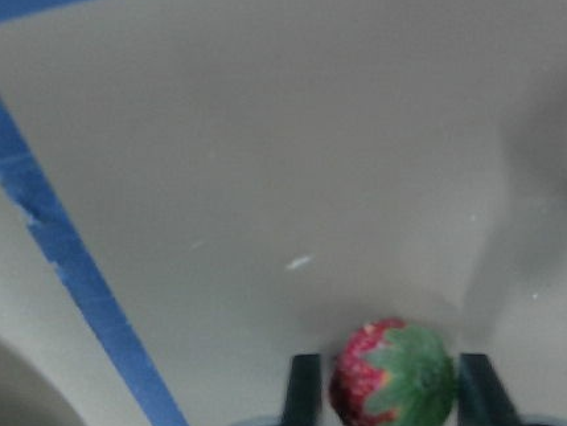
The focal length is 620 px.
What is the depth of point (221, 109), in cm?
12.3
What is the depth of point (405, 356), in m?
0.146
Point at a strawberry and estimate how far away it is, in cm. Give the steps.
Position in the image: (391, 390)
Endpoints: (336, 365), (451, 406)
Size in the image = sqrt((451 - 336)^2 + (406 - 365)^2) = 122 px
Physical size: about 2.9 cm
Distance from the camera = focal length * physical size / size in the image = 620 * 2.9 / 122 = 14.7 cm
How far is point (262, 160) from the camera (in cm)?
13.0
